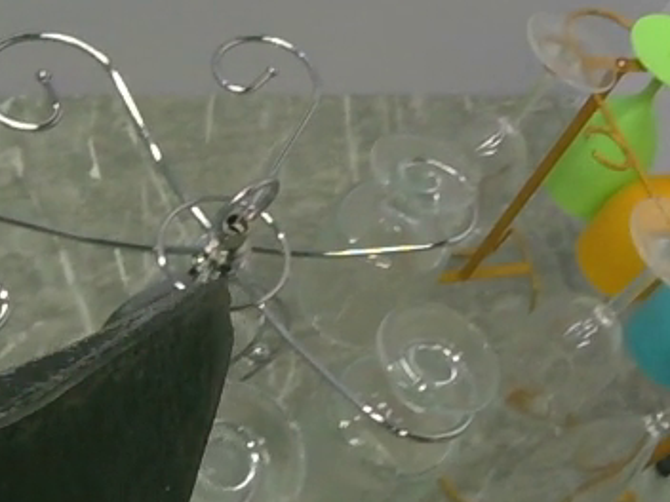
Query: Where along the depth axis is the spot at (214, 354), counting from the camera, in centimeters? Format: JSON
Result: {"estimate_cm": 14.9}
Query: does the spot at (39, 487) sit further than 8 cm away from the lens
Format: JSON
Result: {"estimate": true}
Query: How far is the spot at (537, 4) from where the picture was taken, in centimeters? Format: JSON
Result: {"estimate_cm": 89.4}
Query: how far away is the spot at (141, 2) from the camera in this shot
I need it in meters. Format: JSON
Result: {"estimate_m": 0.747}
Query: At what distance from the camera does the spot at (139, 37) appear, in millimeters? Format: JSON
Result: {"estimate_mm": 779}
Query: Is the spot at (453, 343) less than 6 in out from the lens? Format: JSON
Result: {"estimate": false}
